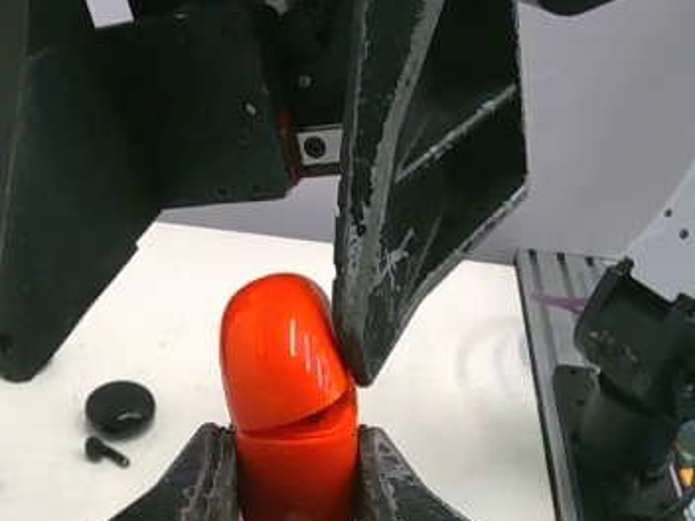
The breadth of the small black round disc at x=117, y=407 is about 5 cm.
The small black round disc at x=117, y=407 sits 54 cm from the camera.
